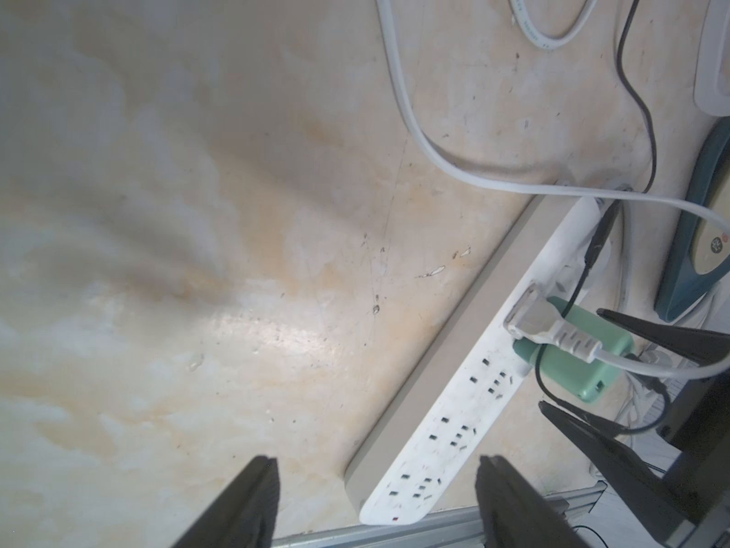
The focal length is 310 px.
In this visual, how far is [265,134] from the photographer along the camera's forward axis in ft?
0.354

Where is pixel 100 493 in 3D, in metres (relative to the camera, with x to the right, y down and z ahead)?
(-0.111, 0.086, 0.126)

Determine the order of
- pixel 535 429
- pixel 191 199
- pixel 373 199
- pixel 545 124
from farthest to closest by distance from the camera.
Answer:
pixel 535 429, pixel 545 124, pixel 373 199, pixel 191 199

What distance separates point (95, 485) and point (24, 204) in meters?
0.108

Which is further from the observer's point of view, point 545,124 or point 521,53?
point 545,124

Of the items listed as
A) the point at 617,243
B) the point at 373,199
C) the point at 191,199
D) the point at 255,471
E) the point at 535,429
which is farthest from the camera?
the point at 535,429

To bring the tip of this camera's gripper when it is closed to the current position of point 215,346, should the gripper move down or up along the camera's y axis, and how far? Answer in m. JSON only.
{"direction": "up", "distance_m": 0.023}

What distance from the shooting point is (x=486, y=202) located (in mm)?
172

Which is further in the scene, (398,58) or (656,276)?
(656,276)

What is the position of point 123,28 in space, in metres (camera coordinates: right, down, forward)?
(-0.065, -0.062, 0.083)

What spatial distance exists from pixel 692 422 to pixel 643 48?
210mm

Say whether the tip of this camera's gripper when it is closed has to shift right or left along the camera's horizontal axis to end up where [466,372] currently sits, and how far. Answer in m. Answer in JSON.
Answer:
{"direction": "right", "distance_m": 0.060}

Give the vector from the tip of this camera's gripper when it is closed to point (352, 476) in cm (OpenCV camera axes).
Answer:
(-0.7, 6.7, 9.6)

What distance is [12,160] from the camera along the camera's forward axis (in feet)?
0.266

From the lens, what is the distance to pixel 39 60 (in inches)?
3.05

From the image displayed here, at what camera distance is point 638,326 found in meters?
0.174

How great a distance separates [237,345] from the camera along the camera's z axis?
13.1cm

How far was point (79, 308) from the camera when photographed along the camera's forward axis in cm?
10.0

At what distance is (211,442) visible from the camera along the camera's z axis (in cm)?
14.3

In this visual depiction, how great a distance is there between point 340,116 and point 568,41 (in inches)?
5.04

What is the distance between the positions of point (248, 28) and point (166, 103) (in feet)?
0.108

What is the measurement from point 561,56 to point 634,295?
27.9cm

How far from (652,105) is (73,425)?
0.362 meters

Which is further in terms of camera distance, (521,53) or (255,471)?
(521,53)

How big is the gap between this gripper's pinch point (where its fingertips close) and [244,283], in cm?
7.4

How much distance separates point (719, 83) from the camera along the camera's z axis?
0.748 ft

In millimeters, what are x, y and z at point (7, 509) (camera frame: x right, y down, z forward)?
(-133, 82, 111)
